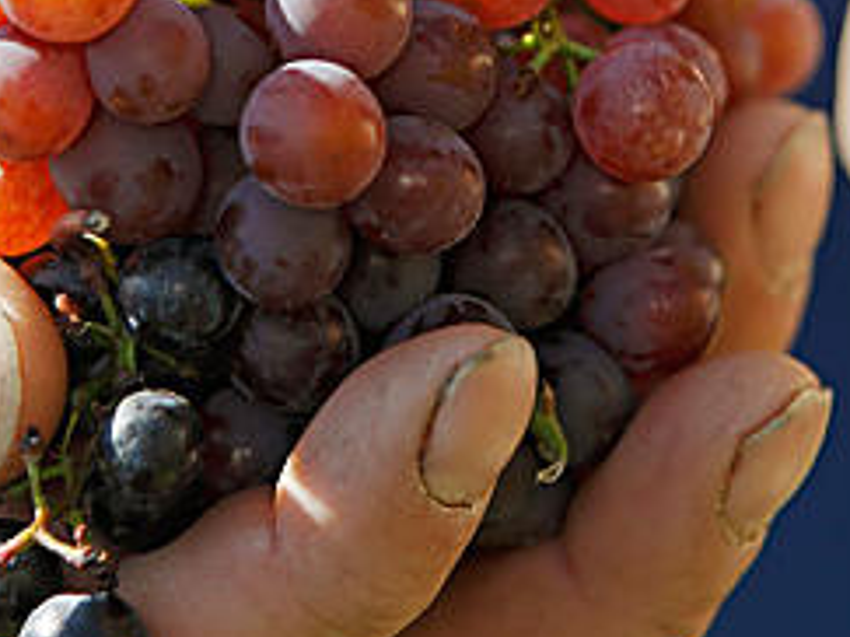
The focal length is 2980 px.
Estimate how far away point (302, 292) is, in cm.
27.4
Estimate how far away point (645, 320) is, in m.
0.29
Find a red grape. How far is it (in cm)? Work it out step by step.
Position in the image: (655, 306)
Edges: (603, 348), (715, 253)
Span in pixels = sqrt((715 - 603)**2 + (348 - 253)**2) = 147 px
Physical span ~ 1.5 cm
Distance = focal length * physical span / span in pixels = 2980 * 1.5 / 147 = 30.4 cm
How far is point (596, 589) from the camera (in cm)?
29.6
